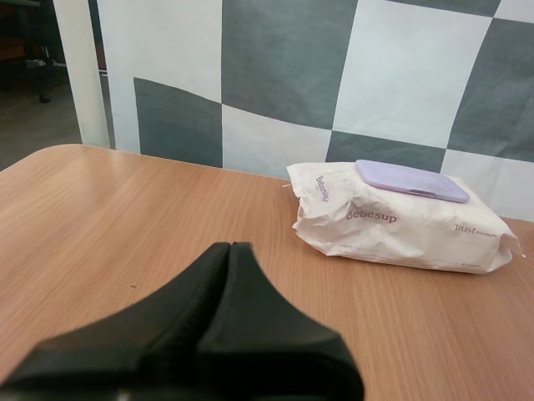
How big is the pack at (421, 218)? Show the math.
True size ≈ 20.0 cm
Endpoints: (299, 201), (511, 231)
Apparent size = √((511 − 299)² + (231 − 201)²) = 214 px
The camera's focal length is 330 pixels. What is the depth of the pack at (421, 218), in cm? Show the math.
Distance from the camera = focal length × true size ÷ apparent size = 330 × 20.0 ÷ 214 = 30.8 cm
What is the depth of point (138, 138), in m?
0.501
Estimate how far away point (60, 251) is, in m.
0.300
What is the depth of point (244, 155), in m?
0.471
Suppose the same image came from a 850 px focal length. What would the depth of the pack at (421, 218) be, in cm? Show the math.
Distance from the camera = focal length × true size ÷ apparent size = 850 × 20.0 ÷ 214 = 79.4 cm
